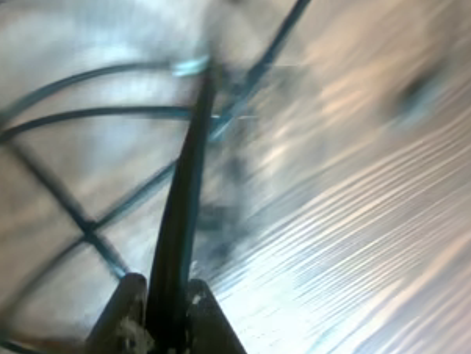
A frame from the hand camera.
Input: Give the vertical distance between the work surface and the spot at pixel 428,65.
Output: It's 0.0 centimetres up.
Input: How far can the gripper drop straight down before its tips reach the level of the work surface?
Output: I'd estimate 18.7 centimetres.
